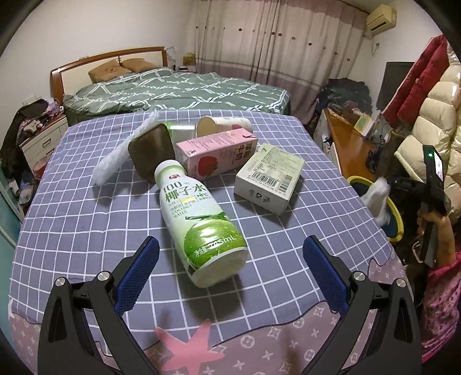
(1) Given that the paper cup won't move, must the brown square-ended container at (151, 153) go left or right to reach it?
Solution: right
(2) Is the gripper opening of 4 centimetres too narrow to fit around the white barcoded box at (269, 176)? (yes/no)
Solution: yes
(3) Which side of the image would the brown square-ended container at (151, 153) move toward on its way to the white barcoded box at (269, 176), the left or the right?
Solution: right
